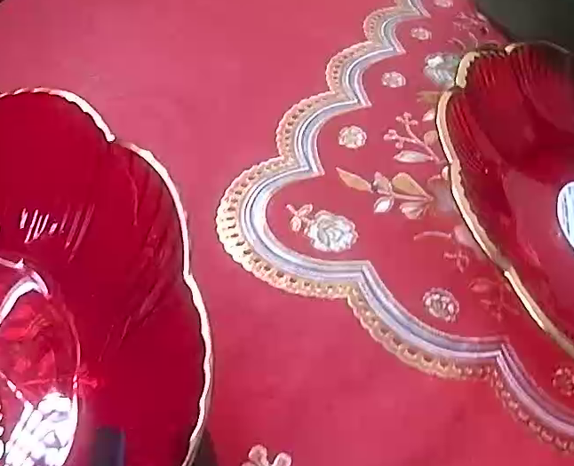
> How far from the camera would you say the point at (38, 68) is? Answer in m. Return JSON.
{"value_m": 0.244}
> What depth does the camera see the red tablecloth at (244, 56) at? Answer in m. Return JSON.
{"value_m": 0.246}
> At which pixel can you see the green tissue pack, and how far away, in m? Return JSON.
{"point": null, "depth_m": null}
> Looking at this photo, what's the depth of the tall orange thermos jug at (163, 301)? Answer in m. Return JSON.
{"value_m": null}
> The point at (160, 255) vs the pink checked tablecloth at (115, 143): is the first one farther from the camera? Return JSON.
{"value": null}
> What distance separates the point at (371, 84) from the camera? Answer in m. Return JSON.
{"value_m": 0.234}
